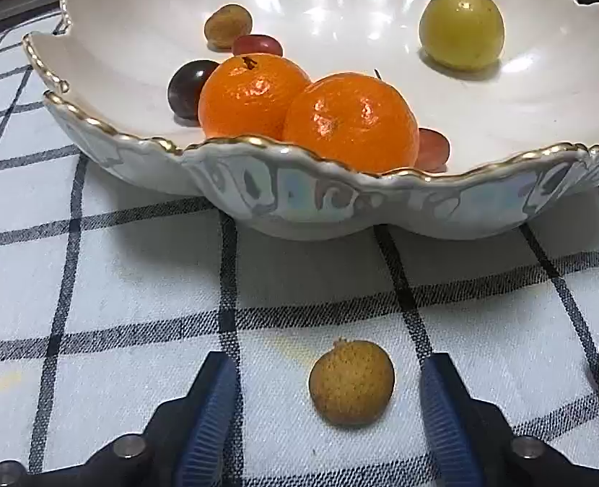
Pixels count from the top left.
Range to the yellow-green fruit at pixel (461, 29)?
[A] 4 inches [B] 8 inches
B
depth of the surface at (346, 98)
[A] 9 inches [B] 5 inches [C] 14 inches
B
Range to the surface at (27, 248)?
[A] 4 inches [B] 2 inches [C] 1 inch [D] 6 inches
D
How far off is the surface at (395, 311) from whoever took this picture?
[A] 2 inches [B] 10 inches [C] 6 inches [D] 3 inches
C
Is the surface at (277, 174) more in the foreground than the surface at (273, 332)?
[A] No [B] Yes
B
